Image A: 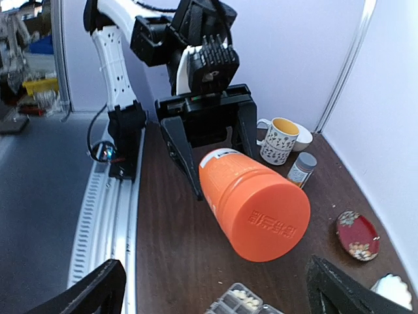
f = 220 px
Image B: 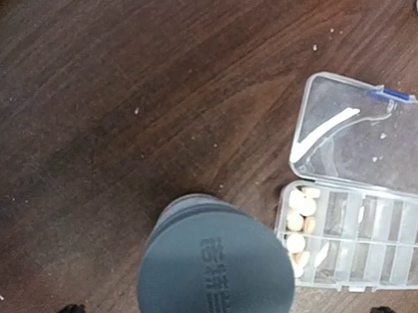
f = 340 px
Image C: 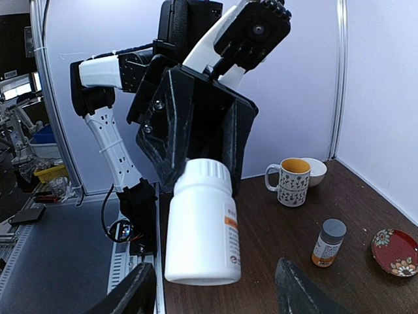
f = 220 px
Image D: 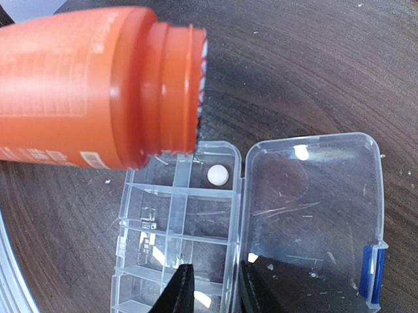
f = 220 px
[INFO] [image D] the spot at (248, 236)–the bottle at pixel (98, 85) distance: 10.1 cm
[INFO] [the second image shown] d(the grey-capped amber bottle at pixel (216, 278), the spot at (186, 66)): 14.9 cm
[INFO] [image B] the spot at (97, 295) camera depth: 19.8 cm
